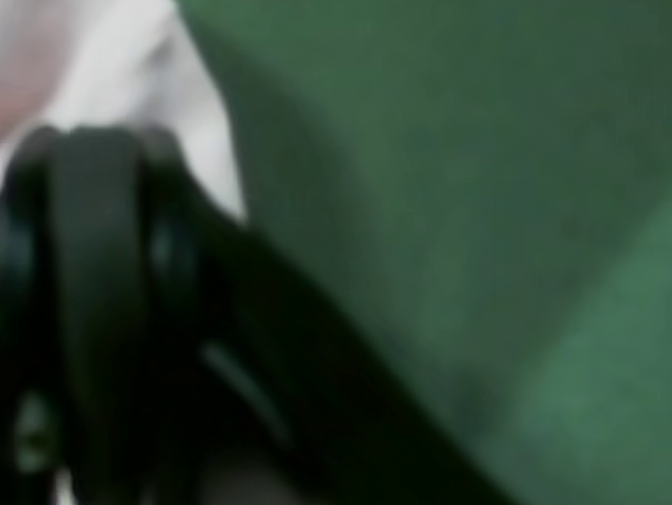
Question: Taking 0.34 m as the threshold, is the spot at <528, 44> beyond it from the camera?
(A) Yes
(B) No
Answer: B

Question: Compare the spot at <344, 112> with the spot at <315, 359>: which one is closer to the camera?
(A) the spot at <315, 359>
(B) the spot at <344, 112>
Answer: A

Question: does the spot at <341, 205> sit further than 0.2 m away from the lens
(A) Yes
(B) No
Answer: B

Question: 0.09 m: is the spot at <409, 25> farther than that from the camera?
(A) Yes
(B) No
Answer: A

